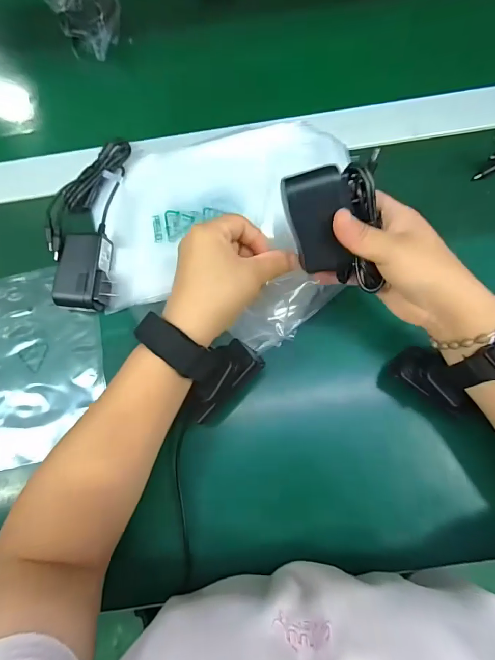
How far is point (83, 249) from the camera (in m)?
0.378
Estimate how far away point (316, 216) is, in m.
0.277
